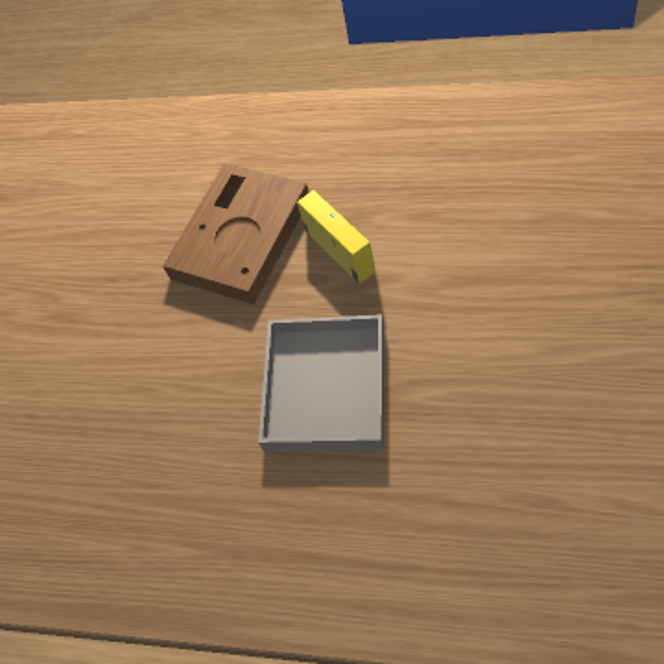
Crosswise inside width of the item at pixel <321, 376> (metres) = 0.105
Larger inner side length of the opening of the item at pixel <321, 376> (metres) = 0.122
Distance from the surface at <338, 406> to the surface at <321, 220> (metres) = 0.190
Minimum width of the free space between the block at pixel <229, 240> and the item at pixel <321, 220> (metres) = 0.014
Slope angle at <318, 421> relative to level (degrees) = 0
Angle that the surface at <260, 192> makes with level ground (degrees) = 0
